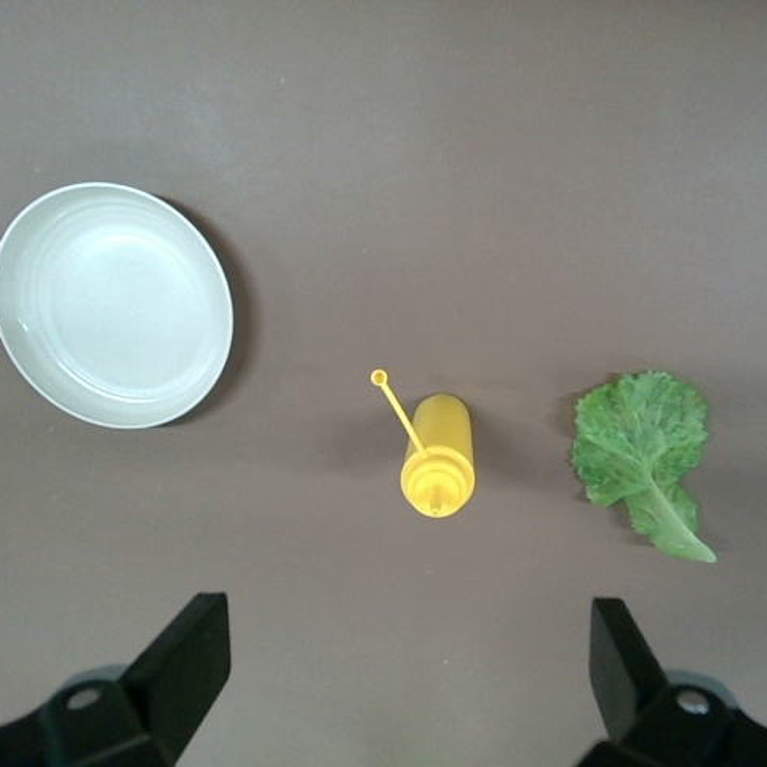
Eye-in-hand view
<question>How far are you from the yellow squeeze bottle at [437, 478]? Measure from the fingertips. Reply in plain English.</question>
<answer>The yellow squeeze bottle at [437, 478] lies roughly 221 mm from the fingertips.</answer>
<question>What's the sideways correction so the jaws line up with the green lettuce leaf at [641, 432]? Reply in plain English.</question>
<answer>With respect to the gripper tips, the lateral displacement of the green lettuce leaf at [641, 432] is 167 mm to the right.</answer>
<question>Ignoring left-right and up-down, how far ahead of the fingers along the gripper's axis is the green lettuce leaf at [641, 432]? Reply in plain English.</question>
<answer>Ignoring sideways offset, the green lettuce leaf at [641, 432] is ahead of the fingertips along the approach axis by 346 mm.</answer>
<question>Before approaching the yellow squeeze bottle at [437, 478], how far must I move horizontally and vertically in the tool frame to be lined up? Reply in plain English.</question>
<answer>The sideways and vertical offset from the gripper's axis to the yellow squeeze bottle at [437, 478] is 1 mm to the right and 23 mm down.</answer>
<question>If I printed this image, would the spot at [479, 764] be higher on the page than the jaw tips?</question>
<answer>No.</answer>
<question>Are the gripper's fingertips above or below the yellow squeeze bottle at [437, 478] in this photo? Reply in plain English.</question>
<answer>The gripper's fingertips appear below the yellow squeeze bottle at [437, 478] in the photo.</answer>
